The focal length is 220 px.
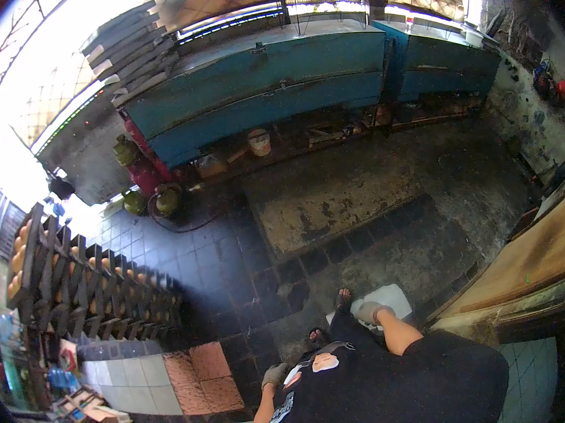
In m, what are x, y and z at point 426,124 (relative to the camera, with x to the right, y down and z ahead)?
(1.687, -1.035, 2.041)

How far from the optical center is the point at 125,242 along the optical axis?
1.956 meters

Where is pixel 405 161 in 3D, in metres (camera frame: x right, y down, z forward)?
(1.253, -0.519, 1.964)

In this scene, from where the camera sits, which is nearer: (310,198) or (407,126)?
(310,198)

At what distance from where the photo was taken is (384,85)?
5.770ft

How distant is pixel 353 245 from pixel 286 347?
903 mm

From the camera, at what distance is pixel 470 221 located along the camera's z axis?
1475 mm

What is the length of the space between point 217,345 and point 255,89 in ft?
6.296

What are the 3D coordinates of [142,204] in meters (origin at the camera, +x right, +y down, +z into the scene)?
(-1.476, -0.076, 1.982)

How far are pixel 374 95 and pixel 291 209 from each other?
140.9 centimetres

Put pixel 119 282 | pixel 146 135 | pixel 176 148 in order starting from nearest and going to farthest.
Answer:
pixel 119 282, pixel 146 135, pixel 176 148

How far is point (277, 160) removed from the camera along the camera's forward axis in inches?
83.81

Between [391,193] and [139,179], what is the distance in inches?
94.94

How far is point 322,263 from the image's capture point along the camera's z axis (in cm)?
159.2

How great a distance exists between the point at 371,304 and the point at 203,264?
1.471 metres

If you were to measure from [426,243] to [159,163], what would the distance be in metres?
2.432

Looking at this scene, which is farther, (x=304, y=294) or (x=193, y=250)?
(x=193, y=250)

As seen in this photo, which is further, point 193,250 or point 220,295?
point 193,250

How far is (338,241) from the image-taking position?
1.631 meters

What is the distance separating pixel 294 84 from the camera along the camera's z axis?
1491 mm

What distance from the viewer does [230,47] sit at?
119.6 centimetres

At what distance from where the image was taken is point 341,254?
5.207 ft

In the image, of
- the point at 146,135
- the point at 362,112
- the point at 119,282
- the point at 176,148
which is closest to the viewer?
the point at 119,282
